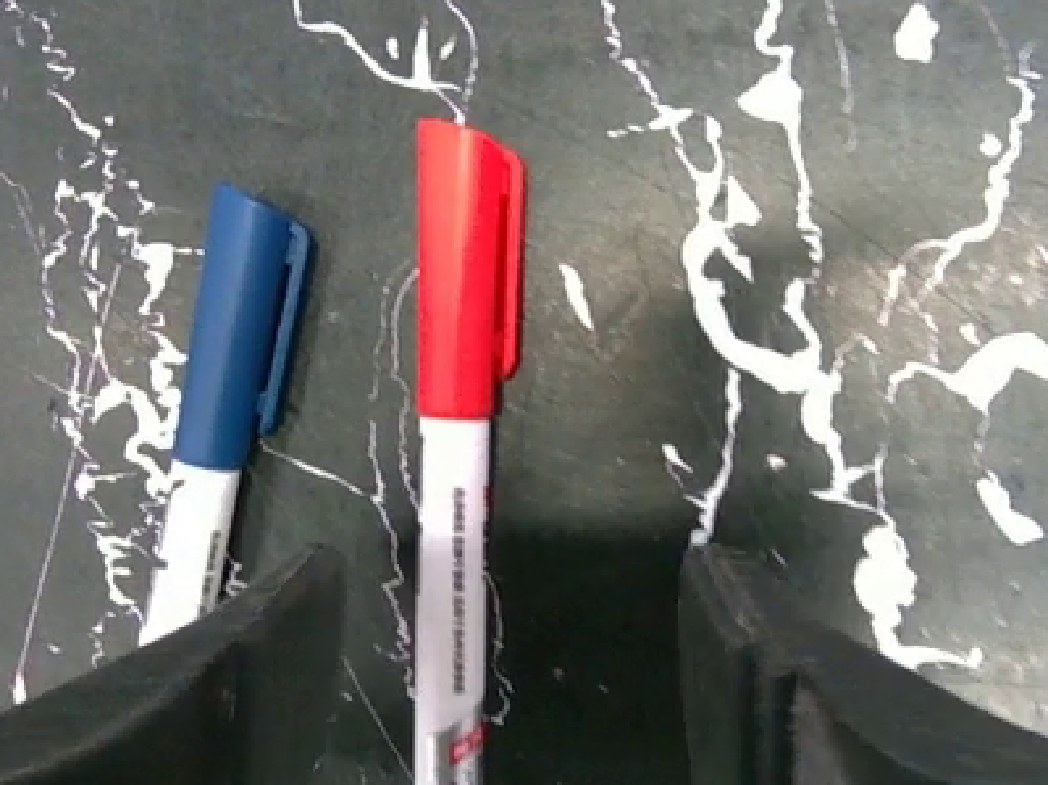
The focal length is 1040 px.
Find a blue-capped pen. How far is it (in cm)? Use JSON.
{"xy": [256, 269], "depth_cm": 14.9}
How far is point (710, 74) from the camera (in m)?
0.147
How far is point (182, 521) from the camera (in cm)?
15.5
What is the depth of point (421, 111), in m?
0.153
